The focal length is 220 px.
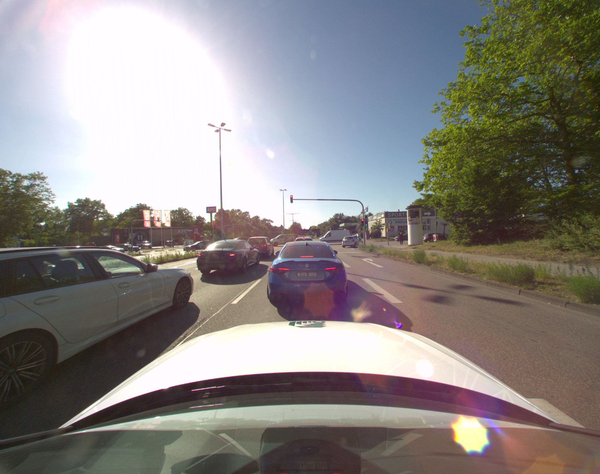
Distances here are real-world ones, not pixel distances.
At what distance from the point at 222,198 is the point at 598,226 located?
27.4 meters

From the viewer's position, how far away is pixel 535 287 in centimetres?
558

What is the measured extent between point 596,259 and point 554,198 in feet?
10.4

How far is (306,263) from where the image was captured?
468cm

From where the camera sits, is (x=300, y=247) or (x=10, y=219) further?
(x=10, y=219)

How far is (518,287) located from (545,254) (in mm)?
6184

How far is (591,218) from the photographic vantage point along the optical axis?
31.2 feet

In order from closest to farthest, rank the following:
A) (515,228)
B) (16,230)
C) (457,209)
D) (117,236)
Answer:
(515,228)
(457,209)
(16,230)
(117,236)

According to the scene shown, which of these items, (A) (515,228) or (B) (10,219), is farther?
(B) (10,219)

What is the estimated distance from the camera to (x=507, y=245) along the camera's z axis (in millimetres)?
12328

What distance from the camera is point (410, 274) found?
28.6 ft

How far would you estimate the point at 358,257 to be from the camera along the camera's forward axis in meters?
15.8

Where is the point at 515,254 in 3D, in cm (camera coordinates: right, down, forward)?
(1008, 91, 1070)

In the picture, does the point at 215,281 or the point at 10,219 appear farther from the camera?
the point at 10,219

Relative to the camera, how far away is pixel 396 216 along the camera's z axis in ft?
180

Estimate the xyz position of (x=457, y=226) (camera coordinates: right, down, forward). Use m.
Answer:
(10.77, -0.63, 15.72)

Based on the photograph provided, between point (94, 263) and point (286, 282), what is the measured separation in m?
3.05

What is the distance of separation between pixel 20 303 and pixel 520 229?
18.9m

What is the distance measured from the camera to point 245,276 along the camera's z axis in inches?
348

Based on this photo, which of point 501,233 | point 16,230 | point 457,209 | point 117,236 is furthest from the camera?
point 117,236

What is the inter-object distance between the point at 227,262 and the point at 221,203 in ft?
62.7

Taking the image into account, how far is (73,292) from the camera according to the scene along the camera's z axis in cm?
269

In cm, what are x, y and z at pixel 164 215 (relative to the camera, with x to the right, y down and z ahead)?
(-3307, -470, 5291)
